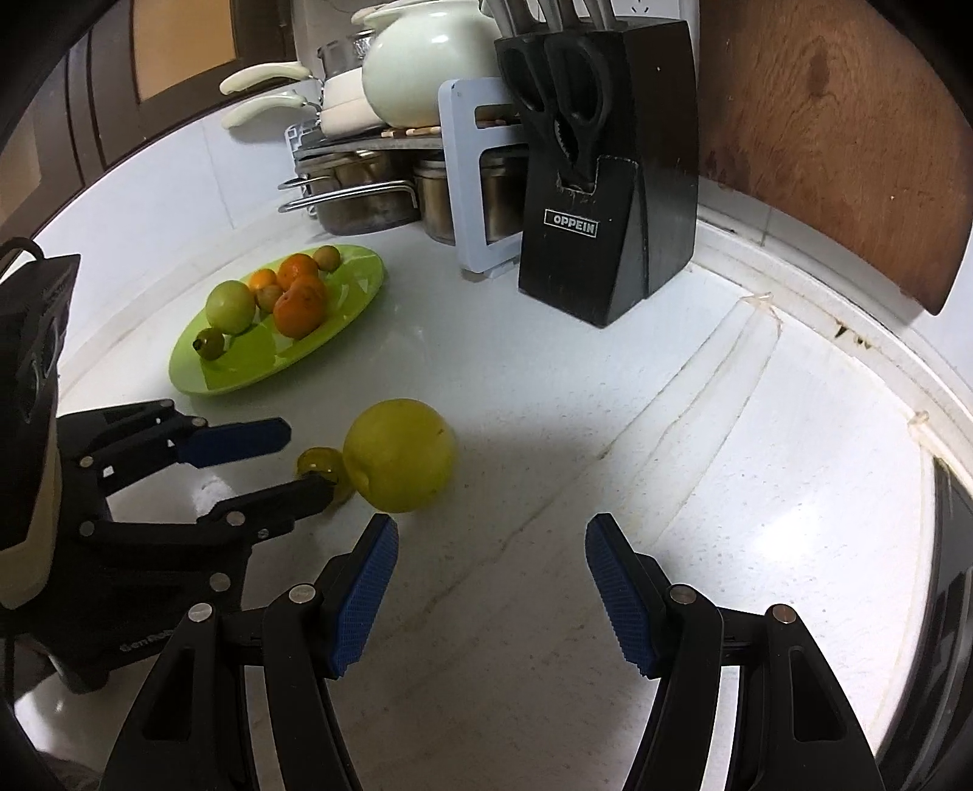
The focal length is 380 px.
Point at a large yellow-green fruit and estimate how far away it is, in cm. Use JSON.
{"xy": [399, 455], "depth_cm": 14.3}
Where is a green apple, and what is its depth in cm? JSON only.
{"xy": [230, 306], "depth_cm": 25.4}
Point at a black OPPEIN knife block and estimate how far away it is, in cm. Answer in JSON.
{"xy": [609, 177], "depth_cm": 18.2}
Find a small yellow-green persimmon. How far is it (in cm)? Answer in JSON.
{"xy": [318, 461], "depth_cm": 16.1}
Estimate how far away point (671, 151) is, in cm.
17.8
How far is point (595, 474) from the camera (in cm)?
17.8
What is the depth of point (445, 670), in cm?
12.3
